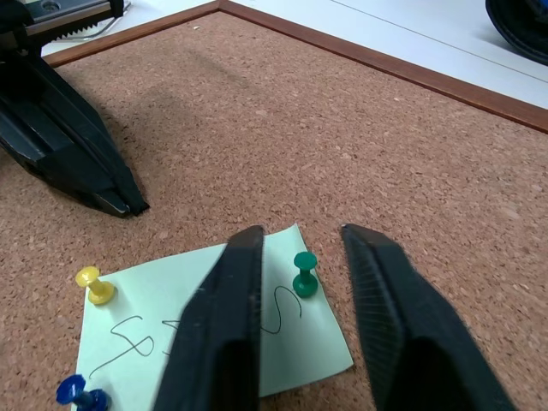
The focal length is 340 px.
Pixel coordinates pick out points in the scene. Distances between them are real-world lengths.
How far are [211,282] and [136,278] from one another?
0.054m

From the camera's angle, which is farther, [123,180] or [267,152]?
[267,152]

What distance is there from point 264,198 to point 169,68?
0.132 m

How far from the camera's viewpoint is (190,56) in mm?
228

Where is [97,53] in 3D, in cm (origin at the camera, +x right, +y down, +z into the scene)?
(-12.3, -10.8, 23.9)

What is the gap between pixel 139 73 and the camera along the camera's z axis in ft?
0.703

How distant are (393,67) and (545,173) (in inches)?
4.04

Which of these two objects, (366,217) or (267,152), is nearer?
(366,217)

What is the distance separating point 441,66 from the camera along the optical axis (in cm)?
23.4

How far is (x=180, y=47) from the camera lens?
0.783ft

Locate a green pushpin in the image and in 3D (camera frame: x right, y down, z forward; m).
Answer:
(303, 271), at (0.010, 0.020, 0.101)

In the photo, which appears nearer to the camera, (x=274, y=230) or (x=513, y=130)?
(x=274, y=230)

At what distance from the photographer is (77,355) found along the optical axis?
9.8 cm

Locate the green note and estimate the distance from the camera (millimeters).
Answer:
[287, 351], 96 millimeters

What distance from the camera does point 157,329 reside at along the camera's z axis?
101 millimetres

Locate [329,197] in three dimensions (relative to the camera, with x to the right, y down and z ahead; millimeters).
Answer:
(24, -3, 135)

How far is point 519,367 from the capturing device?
90mm

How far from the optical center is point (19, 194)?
143 millimetres

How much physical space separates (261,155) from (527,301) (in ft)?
0.363
